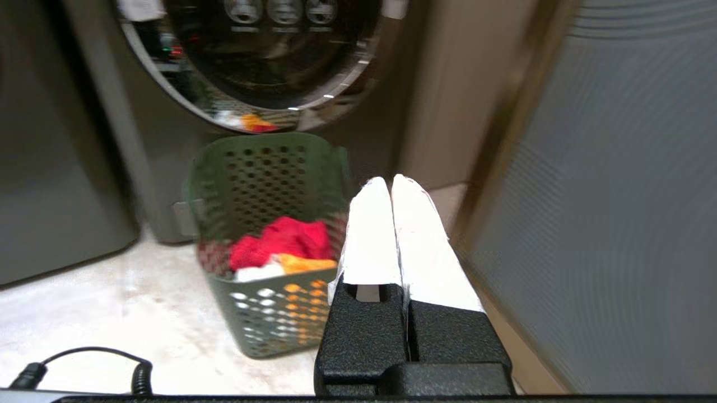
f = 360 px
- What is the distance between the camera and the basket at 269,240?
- That's 32.6 in.
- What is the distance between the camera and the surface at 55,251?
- That's 30.3 in.
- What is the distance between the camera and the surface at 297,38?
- That's 28.5 in.
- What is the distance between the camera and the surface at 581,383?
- That's 24.7 in.
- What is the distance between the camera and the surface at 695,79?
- That's 16.4 in.
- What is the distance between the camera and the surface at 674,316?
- That's 18.7 in.
